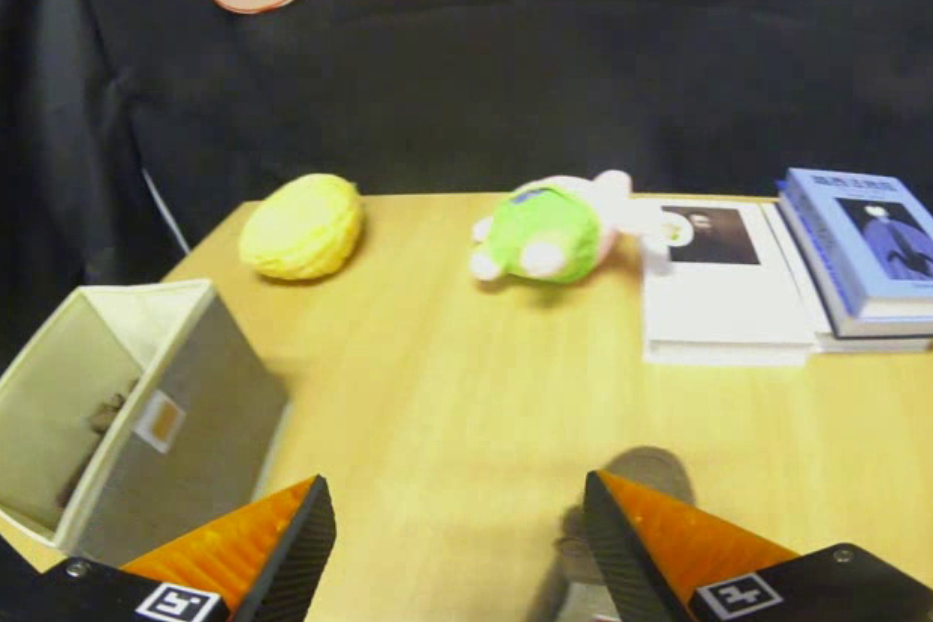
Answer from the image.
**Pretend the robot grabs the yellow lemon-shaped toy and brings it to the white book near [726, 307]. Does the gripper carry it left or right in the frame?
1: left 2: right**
2

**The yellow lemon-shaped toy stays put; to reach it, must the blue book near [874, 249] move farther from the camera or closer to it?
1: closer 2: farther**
2

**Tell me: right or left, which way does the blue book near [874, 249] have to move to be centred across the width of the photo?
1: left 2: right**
1

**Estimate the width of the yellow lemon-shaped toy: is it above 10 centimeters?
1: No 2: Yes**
2

